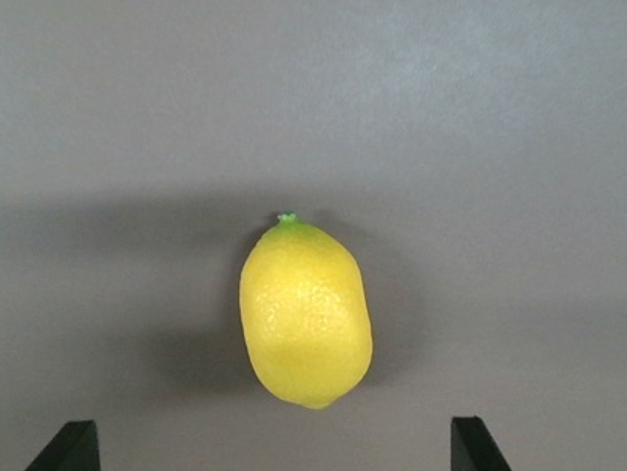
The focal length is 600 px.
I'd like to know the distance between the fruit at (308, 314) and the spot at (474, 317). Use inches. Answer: 4.0
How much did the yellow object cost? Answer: Can't tell from the photo.
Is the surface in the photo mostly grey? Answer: Yes, the surface is mostly grey.
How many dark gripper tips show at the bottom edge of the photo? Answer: There are two dark gripper tips at the bottom edge.
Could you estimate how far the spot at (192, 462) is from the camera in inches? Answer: 13.1
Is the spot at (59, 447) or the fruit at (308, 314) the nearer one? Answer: spot at (59, 447)
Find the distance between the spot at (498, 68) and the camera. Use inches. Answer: 11.3
